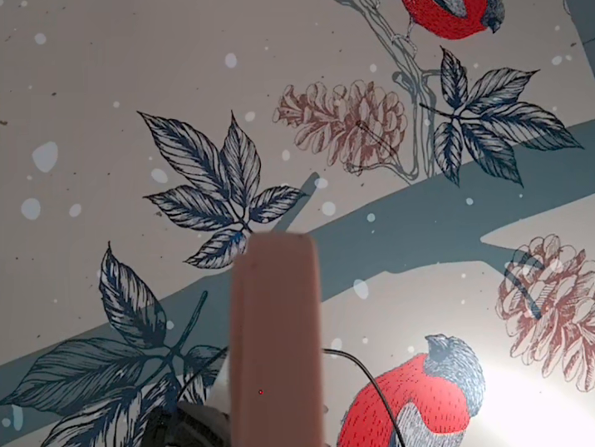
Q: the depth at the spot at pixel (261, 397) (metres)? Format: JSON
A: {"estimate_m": 0.073}
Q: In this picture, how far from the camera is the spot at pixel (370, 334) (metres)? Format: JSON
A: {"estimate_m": 0.716}
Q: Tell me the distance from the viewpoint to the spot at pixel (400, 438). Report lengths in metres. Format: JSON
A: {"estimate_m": 0.721}
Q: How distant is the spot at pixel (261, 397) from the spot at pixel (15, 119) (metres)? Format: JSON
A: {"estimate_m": 0.692}
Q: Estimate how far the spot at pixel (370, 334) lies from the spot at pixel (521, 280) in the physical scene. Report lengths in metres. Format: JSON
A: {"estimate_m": 0.214}
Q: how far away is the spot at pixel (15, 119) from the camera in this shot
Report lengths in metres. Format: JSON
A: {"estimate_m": 0.663}
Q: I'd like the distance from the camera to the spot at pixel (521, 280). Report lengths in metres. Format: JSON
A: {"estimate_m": 0.754}
